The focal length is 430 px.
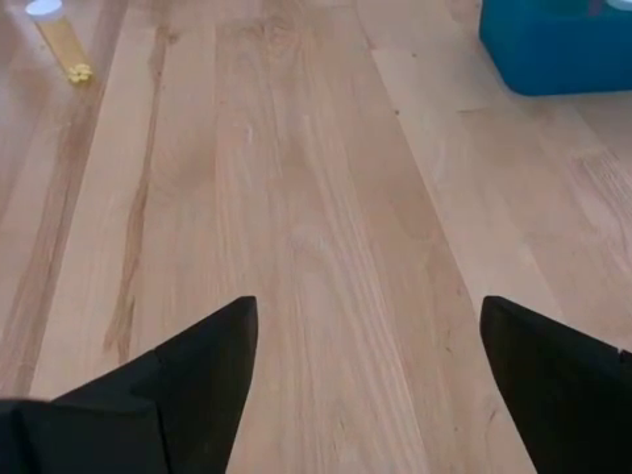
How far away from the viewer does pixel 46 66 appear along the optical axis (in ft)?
1.290

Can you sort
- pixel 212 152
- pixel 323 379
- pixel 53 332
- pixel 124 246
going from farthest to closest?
pixel 212 152 → pixel 124 246 → pixel 53 332 → pixel 323 379

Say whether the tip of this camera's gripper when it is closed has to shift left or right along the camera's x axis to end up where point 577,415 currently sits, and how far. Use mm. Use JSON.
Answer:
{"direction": "right", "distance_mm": 30}

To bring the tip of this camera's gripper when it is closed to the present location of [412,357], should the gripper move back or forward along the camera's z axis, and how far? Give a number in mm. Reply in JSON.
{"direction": "forward", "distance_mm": 107}

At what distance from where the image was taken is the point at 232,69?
378mm

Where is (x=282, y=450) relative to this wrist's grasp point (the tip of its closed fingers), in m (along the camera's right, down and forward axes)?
(-0.028, 0.078, 0.084)

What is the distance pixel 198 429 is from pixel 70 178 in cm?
28.9

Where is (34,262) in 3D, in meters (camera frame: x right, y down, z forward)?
(-0.170, 0.016, 0.261)

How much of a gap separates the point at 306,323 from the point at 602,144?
0.253 meters

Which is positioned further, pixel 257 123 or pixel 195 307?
pixel 257 123

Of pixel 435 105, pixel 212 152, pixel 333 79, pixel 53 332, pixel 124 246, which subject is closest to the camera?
pixel 53 332

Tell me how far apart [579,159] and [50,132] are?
1.299 feet

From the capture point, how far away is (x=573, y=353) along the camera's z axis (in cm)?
7.1

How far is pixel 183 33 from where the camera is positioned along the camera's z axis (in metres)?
0.419

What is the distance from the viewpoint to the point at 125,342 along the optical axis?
227 millimetres

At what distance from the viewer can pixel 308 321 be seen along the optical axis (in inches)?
9.05

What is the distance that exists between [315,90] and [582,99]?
0.216 metres

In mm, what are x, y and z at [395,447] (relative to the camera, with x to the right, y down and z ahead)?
(36, 95, 191)

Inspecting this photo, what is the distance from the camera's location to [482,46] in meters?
0.384

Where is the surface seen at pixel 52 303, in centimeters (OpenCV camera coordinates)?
(-15.0, 3.8, 24.3)

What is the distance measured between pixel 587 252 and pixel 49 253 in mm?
326

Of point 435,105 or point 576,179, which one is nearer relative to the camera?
point 576,179

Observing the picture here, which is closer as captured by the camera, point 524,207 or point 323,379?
point 323,379

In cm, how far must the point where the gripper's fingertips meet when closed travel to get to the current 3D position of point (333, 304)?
12.8

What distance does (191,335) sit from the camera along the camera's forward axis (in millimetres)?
81

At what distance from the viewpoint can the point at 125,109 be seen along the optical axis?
1.142 feet

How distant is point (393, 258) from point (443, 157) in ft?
0.316
